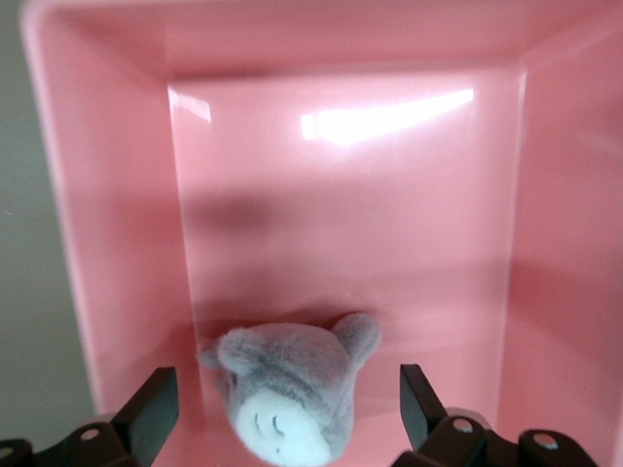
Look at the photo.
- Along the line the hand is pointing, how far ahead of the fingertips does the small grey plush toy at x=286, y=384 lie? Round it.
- Still 4 cm.
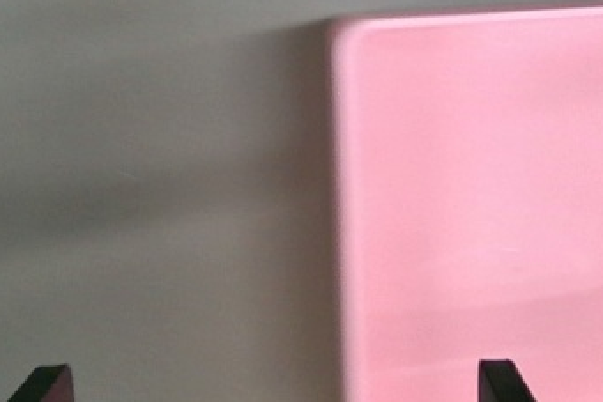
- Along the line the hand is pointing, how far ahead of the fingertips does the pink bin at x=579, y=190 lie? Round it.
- Still 27 cm.
